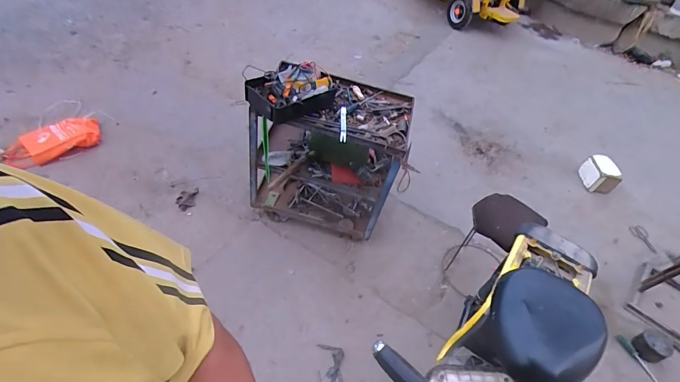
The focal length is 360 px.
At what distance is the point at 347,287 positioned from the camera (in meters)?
1.662

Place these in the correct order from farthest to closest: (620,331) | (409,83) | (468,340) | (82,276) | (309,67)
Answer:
1. (409,83)
2. (620,331)
3. (309,67)
4. (468,340)
5. (82,276)

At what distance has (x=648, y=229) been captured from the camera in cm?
203.4

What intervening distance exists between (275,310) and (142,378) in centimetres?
135.2

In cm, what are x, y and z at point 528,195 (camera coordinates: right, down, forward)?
(112.9, 2.6, 213.6)

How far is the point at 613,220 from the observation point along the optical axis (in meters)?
2.063

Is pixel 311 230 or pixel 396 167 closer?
pixel 396 167

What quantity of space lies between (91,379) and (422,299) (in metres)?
1.614

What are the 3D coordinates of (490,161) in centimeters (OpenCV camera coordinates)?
(97.4, -19.4, 231.1)

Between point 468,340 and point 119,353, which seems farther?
point 468,340

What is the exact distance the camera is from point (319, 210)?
5.987ft

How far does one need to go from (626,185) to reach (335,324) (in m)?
2.071

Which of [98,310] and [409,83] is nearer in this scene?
[98,310]

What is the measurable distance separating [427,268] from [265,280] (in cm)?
79.8

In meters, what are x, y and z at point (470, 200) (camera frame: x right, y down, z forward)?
(0.759, 0.054, 2.072)

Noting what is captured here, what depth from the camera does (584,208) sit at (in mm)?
2123

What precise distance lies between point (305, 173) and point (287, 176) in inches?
3.36

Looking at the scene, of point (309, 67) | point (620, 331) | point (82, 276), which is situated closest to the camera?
point (82, 276)

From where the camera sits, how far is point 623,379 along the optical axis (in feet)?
4.881

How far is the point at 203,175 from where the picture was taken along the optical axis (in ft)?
6.246

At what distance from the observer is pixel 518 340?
0.883 metres

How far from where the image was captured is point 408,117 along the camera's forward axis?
1.503 m

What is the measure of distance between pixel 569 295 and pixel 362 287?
2.931ft
